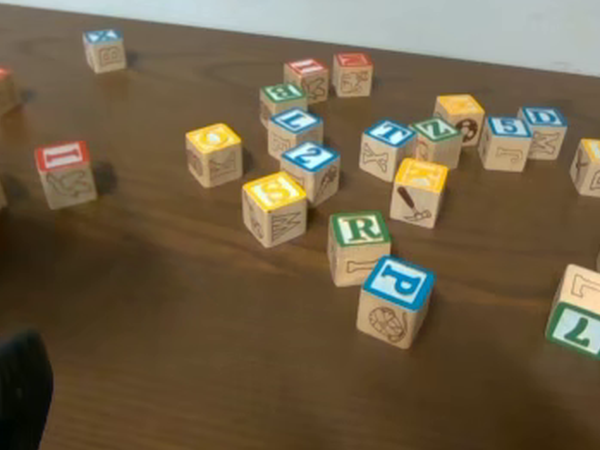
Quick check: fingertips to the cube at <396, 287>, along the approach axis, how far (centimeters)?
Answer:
roughly 15.8 cm
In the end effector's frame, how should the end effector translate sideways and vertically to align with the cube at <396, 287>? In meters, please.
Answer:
right 0.035 m, then down 0.097 m
